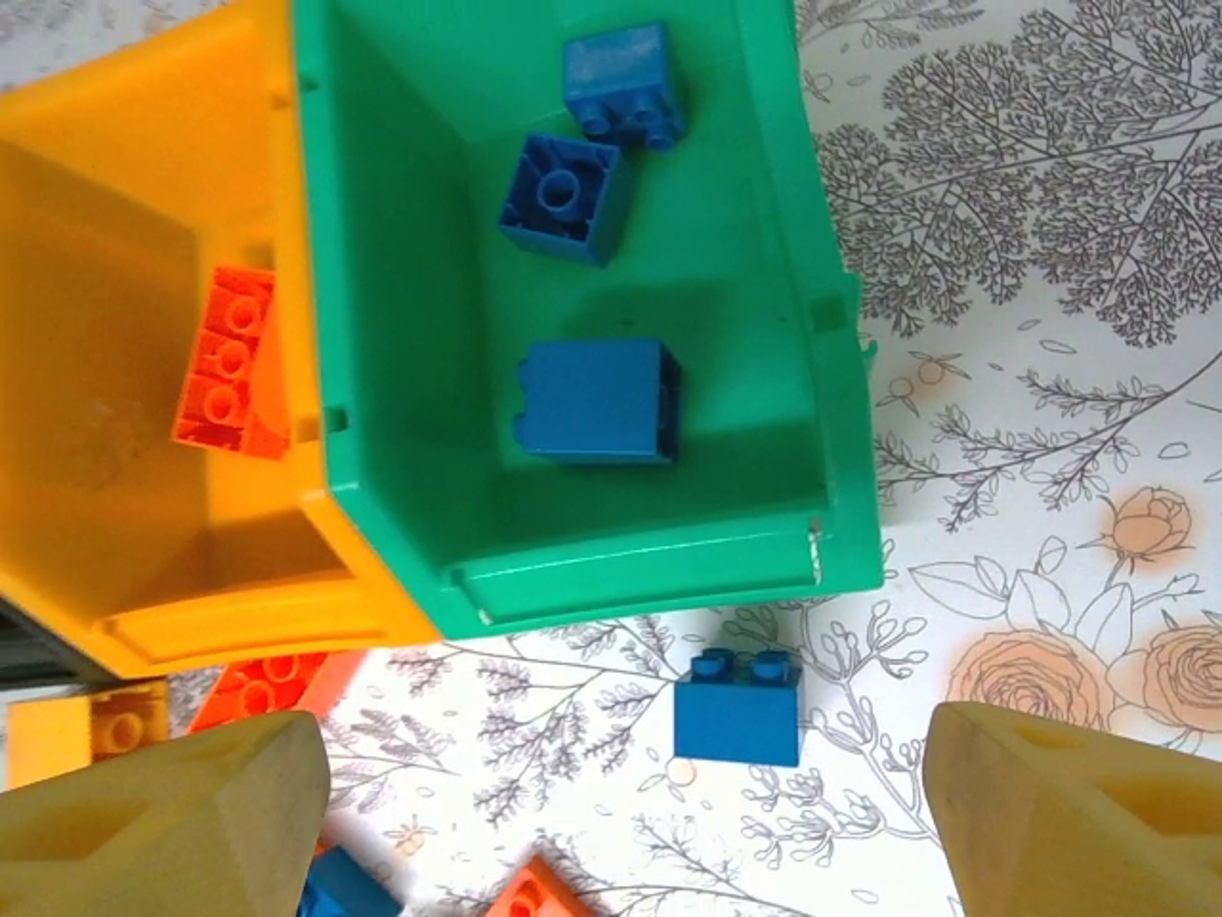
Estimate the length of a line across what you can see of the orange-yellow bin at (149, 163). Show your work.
Physical span ≈ 18.0 cm
Opposite edges: (89, 65), (230, 660)
Span in pixels = sqrt((230 - 89)^2 + (660 - 65)^2) = 611 px
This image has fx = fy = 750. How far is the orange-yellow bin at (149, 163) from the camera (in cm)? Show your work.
Distance from the camera = focal length * physical span / span in pixels = 750 * 18.0 / 611 = 22.1 cm
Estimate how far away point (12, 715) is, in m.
0.259
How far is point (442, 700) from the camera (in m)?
0.246
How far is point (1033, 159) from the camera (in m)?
0.210
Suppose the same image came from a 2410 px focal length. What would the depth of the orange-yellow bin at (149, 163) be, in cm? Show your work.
Distance from the camera = focal length * physical span / span in pixels = 2410 * 18.0 / 611 = 71.0 cm
